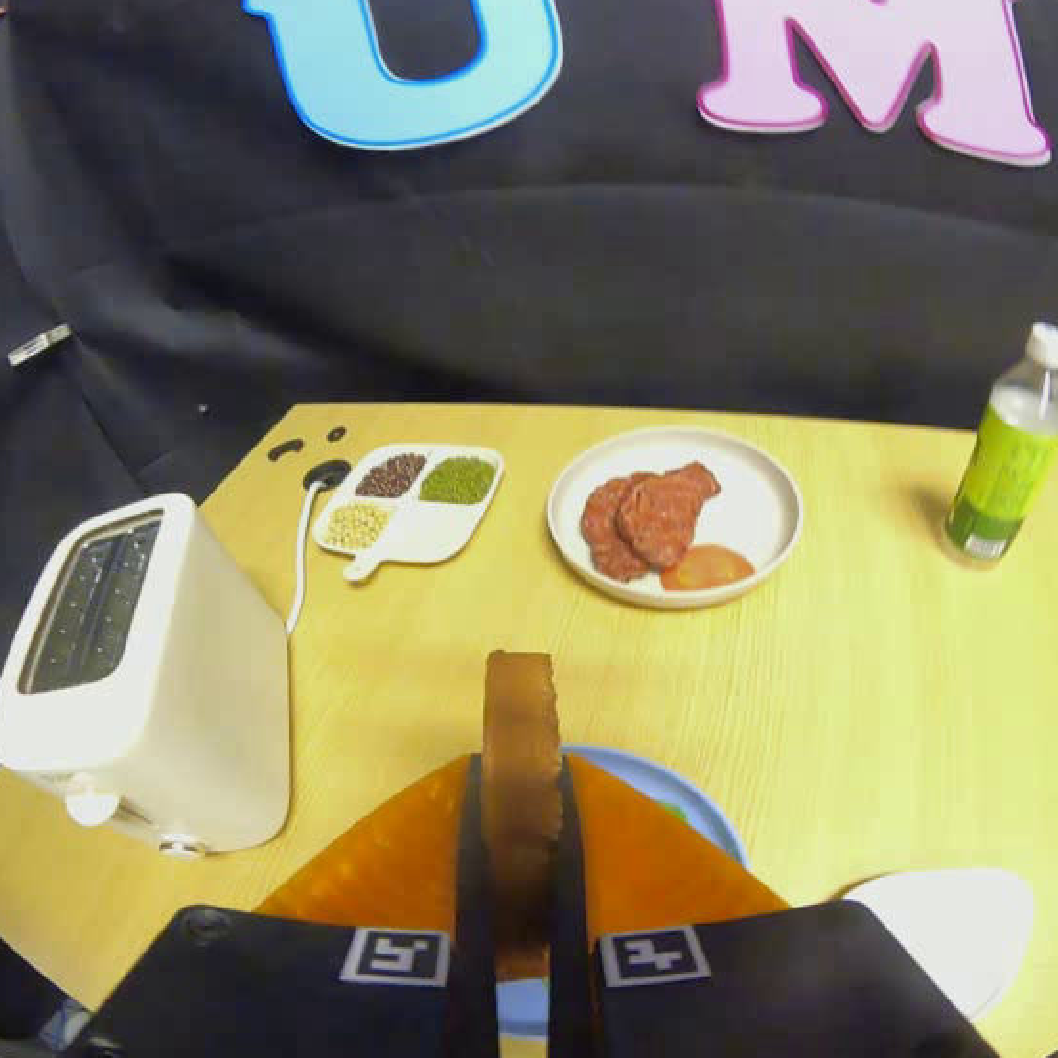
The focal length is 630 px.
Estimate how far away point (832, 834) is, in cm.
28.6
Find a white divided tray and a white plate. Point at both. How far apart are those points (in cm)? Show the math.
White divided tray: pixel (430, 528), depth: about 52.4 cm
White plate: pixel (754, 508), depth: about 49.1 cm
Gap across the image: about 26.8 cm
Depth gap = 52.4 - 49.1 = 3.3 cm
Total distance = sqrt(gap across the image^2 + depth gap^2) = sqrt(26.8^2 + 3.3^2) = 27.0 cm
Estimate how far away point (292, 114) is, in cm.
48.9
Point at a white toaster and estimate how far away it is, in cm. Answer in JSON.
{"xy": [140, 700], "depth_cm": 24.4}
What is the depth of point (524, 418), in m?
0.665
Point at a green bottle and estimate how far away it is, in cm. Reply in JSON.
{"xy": [1026, 416], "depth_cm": 30.7}
